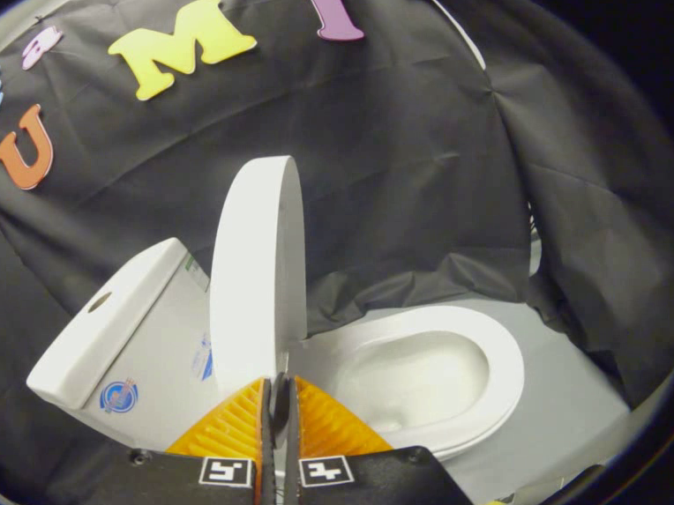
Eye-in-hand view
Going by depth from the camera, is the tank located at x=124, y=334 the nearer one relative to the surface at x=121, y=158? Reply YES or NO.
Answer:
YES
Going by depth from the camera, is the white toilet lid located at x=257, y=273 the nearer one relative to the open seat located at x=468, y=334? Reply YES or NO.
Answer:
YES
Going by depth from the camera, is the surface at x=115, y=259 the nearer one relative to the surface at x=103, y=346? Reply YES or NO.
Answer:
NO
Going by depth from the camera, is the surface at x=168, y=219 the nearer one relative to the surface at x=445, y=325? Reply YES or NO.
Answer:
NO
